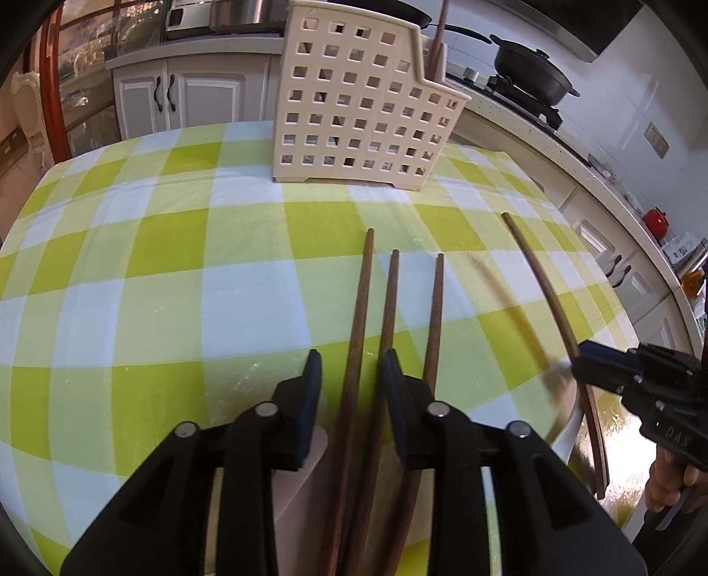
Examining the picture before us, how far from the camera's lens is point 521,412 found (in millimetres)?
139

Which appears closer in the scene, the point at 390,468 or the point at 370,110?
the point at 390,468

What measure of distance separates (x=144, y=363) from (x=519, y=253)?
1.030 feet

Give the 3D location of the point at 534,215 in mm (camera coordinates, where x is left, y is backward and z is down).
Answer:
(-253, -310, -106)

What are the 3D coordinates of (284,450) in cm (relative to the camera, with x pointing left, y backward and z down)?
(1.9, -6.6, 4.5)

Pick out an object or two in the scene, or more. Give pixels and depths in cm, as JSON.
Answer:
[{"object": "basket", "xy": [354, 110], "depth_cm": 16.5}, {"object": "desk", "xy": [132, 266], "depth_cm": 13.2}]

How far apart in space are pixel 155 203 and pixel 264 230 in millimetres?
100

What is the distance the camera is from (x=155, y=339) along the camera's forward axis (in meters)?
0.114

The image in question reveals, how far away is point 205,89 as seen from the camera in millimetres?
503

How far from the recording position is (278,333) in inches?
5.33

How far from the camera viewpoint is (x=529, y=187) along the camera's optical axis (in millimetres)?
377

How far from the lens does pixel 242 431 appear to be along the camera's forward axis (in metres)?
0.067

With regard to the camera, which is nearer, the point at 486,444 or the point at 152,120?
the point at 486,444

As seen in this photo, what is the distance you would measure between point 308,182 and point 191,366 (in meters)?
0.168

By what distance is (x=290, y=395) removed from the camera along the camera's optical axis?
0.091 meters

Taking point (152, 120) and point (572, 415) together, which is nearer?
point (572, 415)

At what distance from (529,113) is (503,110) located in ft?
0.875

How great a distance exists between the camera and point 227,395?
0.364 ft
